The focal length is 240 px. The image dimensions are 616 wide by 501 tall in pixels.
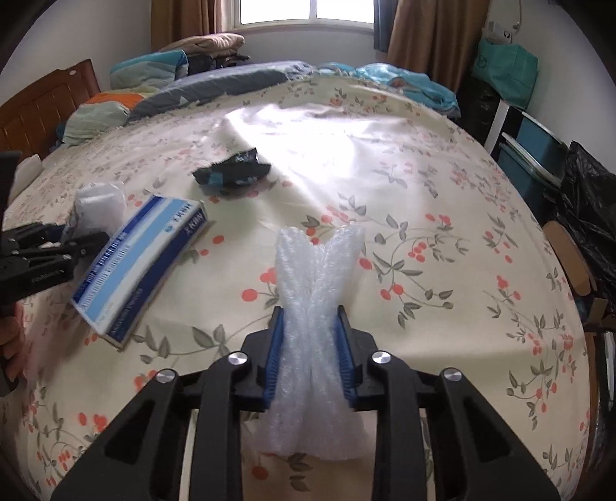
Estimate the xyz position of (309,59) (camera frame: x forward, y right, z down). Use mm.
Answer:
(1277, 35, -1415)

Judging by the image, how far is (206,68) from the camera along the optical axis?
0.924 m

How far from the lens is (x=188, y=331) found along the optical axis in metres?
0.131

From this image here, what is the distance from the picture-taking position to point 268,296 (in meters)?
0.150

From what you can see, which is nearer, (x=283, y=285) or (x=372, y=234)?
(x=283, y=285)

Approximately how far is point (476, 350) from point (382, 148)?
286mm

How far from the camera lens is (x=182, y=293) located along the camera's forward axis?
0.492ft

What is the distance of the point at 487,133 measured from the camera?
0.942 metres

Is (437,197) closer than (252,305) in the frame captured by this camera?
No

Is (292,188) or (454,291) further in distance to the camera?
(292,188)

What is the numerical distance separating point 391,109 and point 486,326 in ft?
1.545

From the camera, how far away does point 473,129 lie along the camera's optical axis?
3.297 feet

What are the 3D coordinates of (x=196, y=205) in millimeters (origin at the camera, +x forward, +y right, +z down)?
(177, -89, -41)

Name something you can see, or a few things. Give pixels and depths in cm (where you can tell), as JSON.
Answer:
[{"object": "blue medicine box", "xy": [139, 262], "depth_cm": 14.0}, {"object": "black bin bag", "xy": [589, 208]}]

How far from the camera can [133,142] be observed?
41.4cm

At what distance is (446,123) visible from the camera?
404 millimetres

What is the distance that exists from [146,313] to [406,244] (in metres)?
0.206

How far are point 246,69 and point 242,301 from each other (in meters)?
0.797
